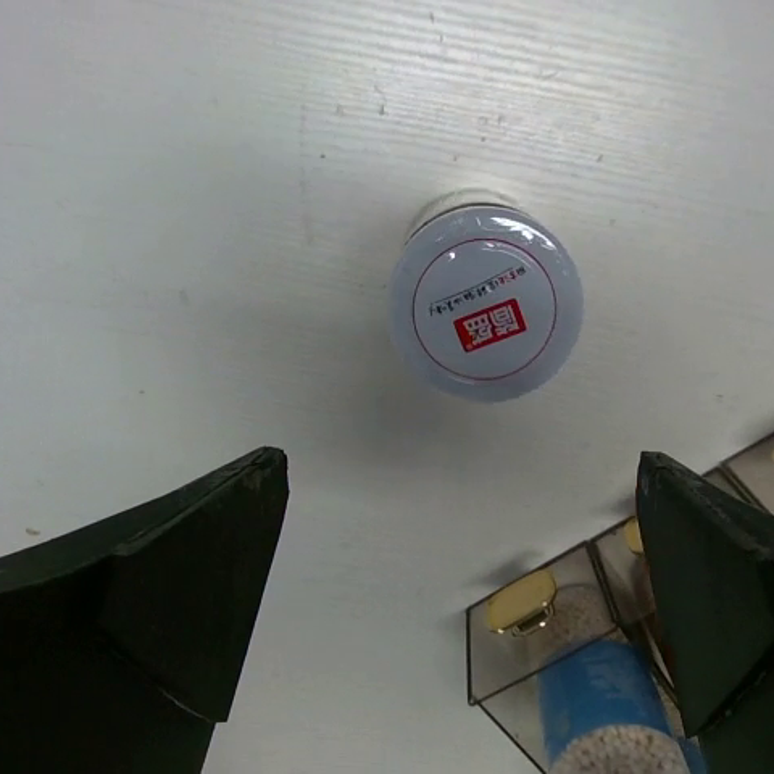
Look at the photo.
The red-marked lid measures 2.3 inches across.
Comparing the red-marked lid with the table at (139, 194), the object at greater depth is the table.
